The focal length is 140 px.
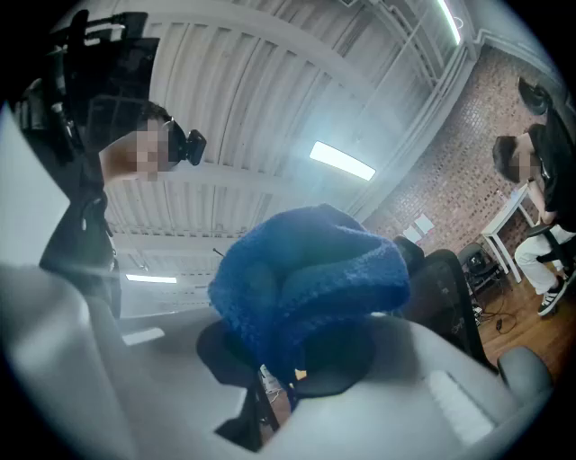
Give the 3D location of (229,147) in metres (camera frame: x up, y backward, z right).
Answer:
(1.010, -1.476, -0.749)

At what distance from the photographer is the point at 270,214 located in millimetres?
2632

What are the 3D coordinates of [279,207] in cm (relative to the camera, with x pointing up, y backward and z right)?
(40.5, -255.6, -18.0)

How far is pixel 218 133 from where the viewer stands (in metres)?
1.292

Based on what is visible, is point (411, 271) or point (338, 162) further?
point (338, 162)

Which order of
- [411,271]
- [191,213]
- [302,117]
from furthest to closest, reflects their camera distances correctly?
[191,213]
[302,117]
[411,271]

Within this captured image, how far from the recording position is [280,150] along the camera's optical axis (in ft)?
5.601

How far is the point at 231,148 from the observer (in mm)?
1496

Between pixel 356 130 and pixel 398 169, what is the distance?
1453 millimetres

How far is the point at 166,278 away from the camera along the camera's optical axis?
233.6 centimetres

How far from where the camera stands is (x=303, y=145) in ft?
5.695

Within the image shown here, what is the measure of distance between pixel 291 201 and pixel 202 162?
160.6cm

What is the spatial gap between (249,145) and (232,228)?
163.4 centimetres

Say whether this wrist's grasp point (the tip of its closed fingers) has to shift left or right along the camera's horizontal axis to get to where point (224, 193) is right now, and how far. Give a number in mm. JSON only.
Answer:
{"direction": "left", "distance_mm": 992}

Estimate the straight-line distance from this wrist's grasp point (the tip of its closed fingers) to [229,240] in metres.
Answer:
2.937

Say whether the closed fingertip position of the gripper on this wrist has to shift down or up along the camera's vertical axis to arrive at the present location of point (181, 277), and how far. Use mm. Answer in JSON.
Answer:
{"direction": "down", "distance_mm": 1427}

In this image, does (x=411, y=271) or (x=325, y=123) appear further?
(x=325, y=123)

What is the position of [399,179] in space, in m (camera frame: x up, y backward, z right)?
(0.902, -2.012, 2.020)

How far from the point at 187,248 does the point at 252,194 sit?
1.653 metres

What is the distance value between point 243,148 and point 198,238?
6.480 ft

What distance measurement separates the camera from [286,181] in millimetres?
2045

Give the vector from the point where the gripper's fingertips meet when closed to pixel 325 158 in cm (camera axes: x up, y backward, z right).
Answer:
(81.4, -125.1, 40.3)

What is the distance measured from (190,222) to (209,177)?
46.40 inches

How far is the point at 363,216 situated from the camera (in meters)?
2.723

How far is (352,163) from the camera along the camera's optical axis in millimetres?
1493

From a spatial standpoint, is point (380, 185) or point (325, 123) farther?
point (380, 185)

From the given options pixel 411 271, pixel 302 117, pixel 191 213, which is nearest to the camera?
pixel 411 271
